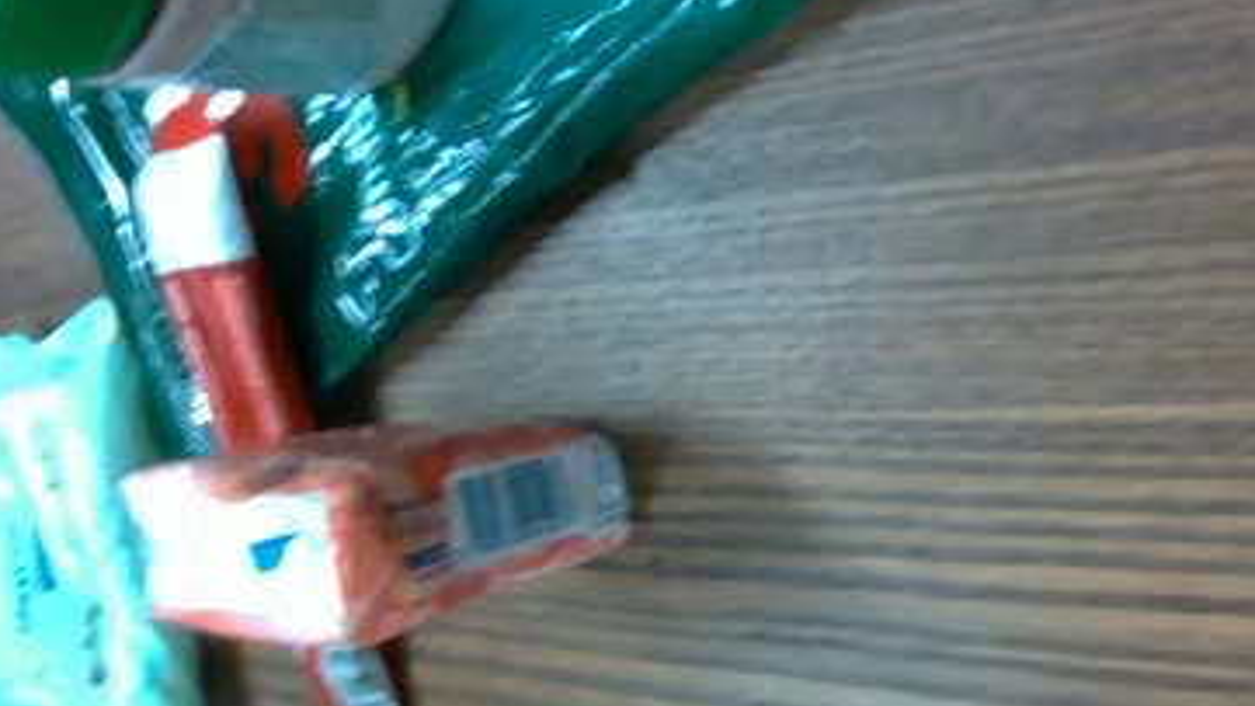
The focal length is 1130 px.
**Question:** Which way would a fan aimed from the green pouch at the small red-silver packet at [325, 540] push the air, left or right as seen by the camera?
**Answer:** left

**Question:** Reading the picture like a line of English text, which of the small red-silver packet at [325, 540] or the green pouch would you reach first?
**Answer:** the small red-silver packet

